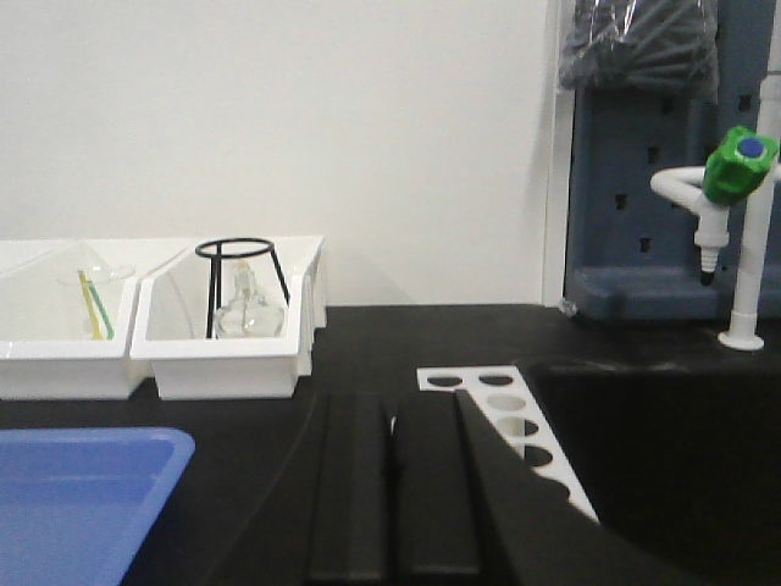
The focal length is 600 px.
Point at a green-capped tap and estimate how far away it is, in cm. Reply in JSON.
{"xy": [738, 160], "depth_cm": 43.0}
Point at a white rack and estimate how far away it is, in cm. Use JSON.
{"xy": [514, 410], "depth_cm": 37.4}
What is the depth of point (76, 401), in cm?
59.0
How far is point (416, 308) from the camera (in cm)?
82.3
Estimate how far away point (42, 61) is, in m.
0.767
